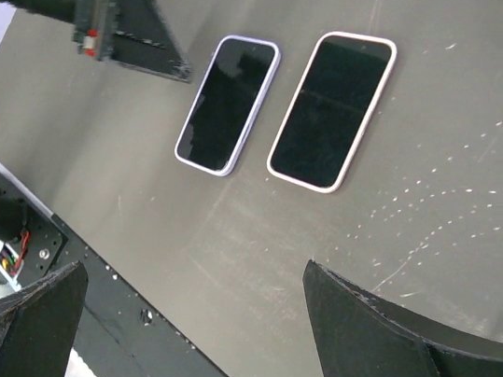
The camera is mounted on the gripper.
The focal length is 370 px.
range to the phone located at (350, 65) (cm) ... 35
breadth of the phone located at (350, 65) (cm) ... 8
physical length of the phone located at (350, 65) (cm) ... 15
